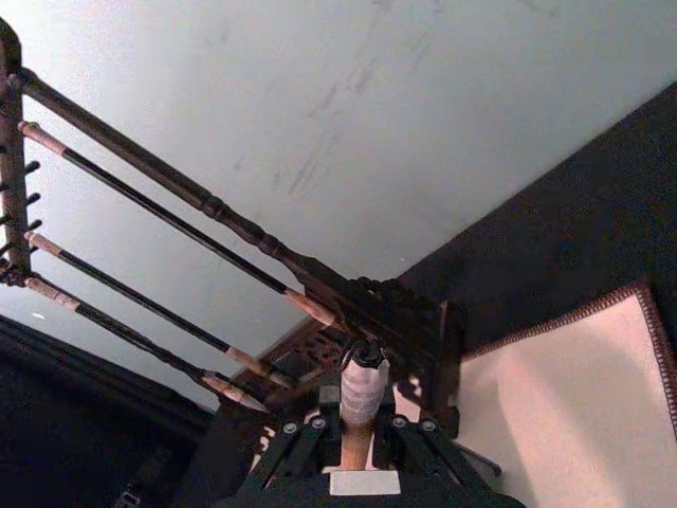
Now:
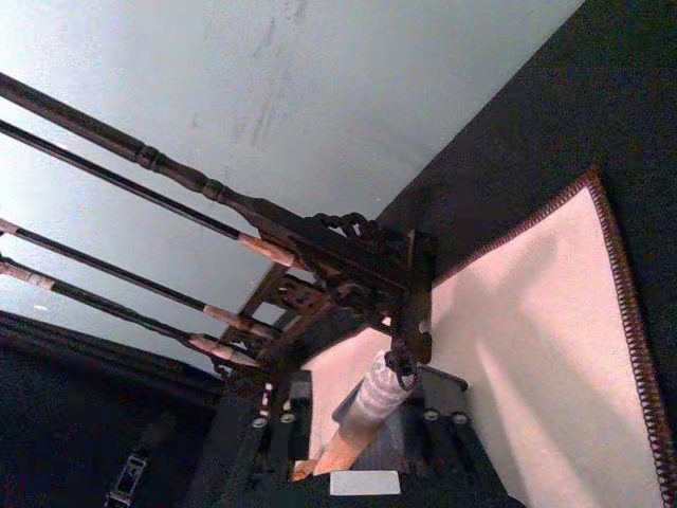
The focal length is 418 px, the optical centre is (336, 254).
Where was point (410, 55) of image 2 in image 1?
[459, 135]
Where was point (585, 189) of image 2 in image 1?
[634, 297]
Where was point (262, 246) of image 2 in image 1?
[307, 303]
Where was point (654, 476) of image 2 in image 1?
out of view
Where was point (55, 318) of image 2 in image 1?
[49, 327]
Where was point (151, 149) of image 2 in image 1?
[217, 199]
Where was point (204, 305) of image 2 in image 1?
[228, 347]
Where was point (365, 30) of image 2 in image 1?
[420, 107]
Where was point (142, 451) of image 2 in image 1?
[136, 486]
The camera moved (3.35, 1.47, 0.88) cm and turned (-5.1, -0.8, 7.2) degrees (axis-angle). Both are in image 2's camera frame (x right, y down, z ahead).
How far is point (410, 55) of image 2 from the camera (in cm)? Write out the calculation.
In image 1: (459, 135)
Lens distortion: small
With the camera's turn undone = (459, 135) rotated by (5.1, 0.8, -7.2) degrees = (451, 78)
Disparity in x = 451 - 410 = 41 px
Pixels from centre = 451 - 336 = 115 px
Depth = (focal length * move right - pixels from centre * move ahead) / disparity = (418 * 3.35 - 115 * 0.88) / 41 = (1400.3 - 101.2) / 41 = 1299.1 / 41 = 31.7 cm
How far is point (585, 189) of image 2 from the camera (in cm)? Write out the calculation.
In image 1: (634, 297)
Lens distortion: small
With the camera's turn undone = (634, 297) rotated by (5.1, 0.8, -7.2) degrees = (643, 222)
Disparity in x = 643 - 585 = 58 px
Pixels from centre = 643 - 336 = 307 px
Depth = (focal length * move right - pixels from centre * move ahead) / disparity = (418 * 3.35 - 307 * 0.88) / 58 = (1400.3 - 270.16) / 58 = 1130.14 / 58 = 19.5 cm
